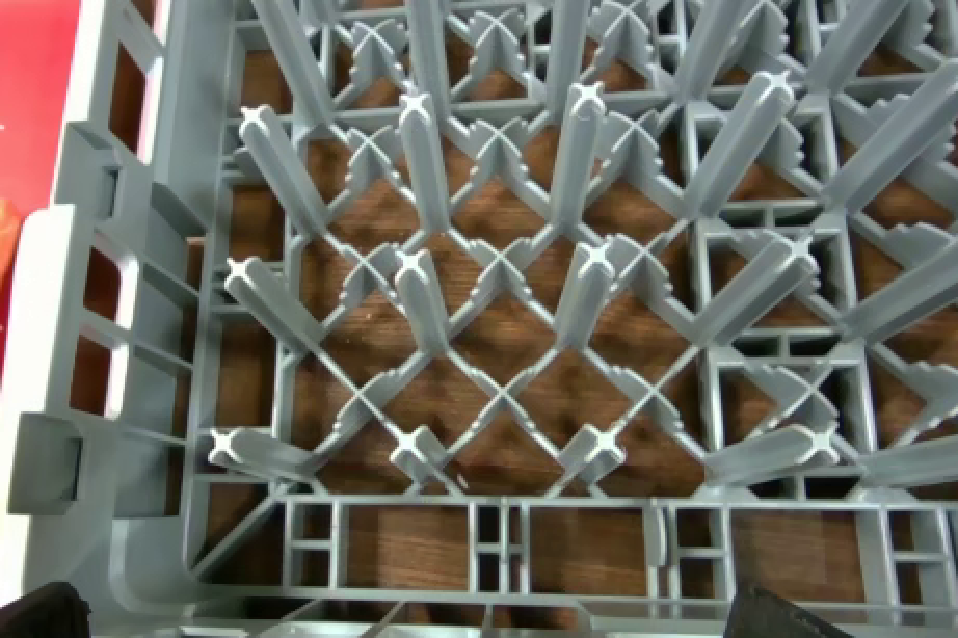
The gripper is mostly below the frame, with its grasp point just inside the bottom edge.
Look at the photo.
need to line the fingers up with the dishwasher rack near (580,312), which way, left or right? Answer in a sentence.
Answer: Relative to the gripper, the dishwasher rack near (580,312) is on the right.
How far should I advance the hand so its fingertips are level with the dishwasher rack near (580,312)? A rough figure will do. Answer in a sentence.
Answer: Measured along the approach axis, the fingertips are short of the dishwasher rack near (580,312) by 0.13 m.
